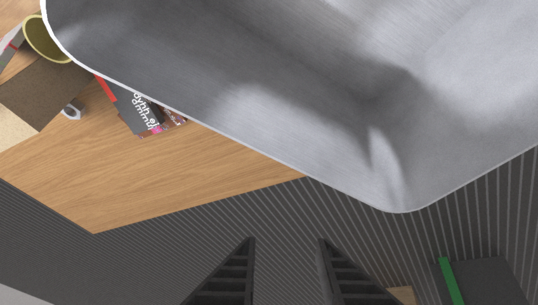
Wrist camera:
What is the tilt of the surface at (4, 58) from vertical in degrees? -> ~0 degrees
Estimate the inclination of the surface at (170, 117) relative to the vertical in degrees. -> ~90 degrees
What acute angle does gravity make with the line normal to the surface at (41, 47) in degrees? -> ~90 degrees
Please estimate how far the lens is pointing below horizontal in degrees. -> ~46 degrees
